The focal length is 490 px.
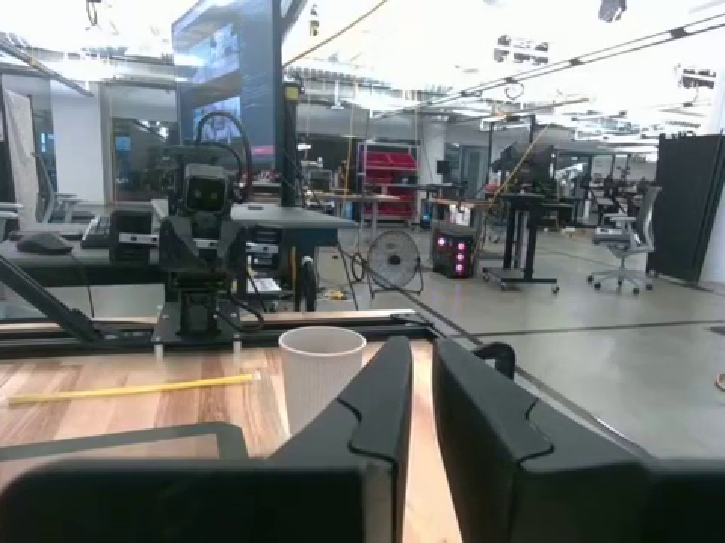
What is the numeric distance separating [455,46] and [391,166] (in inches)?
59.00

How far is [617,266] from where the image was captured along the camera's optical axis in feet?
18.263

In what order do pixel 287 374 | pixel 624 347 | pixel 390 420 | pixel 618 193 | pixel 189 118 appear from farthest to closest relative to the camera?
pixel 618 193 > pixel 624 347 > pixel 189 118 > pixel 287 374 > pixel 390 420

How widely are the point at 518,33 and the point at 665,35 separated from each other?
143.2 cm

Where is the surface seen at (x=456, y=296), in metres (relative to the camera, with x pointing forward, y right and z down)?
(4.355, 0.845, 0.223)

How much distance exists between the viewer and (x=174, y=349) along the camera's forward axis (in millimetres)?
686

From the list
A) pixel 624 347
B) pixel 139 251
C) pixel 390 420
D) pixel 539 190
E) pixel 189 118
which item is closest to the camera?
pixel 390 420

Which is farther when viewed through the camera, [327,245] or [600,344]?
[600,344]

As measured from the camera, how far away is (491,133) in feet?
17.445

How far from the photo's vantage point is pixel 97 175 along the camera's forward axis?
4764 millimetres

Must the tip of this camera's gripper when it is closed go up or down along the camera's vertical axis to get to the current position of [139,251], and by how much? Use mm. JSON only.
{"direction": "up", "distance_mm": 42}

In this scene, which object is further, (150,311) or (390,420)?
(150,311)

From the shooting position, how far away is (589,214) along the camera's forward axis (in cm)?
579.3

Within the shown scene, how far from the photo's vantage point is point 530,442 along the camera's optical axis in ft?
0.201

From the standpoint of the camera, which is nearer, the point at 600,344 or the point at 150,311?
the point at 150,311

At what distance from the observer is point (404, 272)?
4587mm

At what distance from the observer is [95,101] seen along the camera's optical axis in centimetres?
468.9

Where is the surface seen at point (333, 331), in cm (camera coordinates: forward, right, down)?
(50.1, -3.0, 6.1)

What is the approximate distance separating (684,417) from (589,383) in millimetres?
473

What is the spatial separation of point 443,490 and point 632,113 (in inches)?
249.15

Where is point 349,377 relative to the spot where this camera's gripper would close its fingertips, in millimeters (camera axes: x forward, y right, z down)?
(335, -25, 77)

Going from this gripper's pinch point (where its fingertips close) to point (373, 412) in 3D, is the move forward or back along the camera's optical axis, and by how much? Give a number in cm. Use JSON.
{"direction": "back", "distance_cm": 3.9}

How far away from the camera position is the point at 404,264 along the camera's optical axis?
4.608 metres

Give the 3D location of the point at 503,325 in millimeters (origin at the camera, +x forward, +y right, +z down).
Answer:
(3630, 1057, 401)

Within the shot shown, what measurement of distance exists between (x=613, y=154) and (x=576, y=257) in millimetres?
1299

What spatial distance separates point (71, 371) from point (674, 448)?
231.8 cm

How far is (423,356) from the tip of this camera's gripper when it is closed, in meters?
0.629
